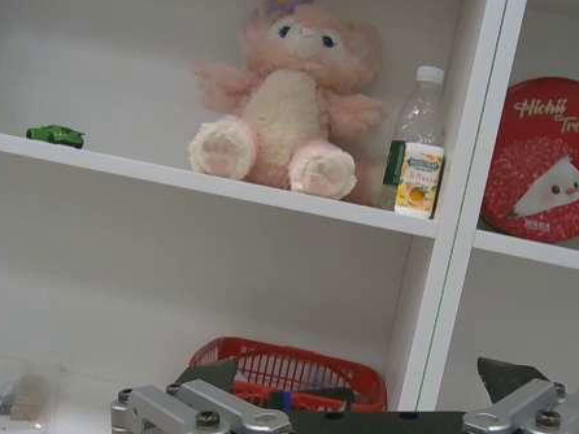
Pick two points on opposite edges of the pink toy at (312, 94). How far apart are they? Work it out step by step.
True span ≈ 24.1 cm
Opposite edges: (199, 72), (383, 108)
Apparent span = sqrt((383 - 199)^2 + (108 - 72)^2) = 187 px
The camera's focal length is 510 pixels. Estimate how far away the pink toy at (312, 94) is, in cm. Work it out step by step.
Depth = focal length * true span / apparent span = 510 * 24.1 / 187 = 65.7 cm
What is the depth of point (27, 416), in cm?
62.8
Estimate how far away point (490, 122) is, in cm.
50.5
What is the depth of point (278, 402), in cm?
53.9
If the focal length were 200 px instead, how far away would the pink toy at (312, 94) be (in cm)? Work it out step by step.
Depth = focal length * true span / apparent span = 200 * 24.1 / 187 = 25.8 cm
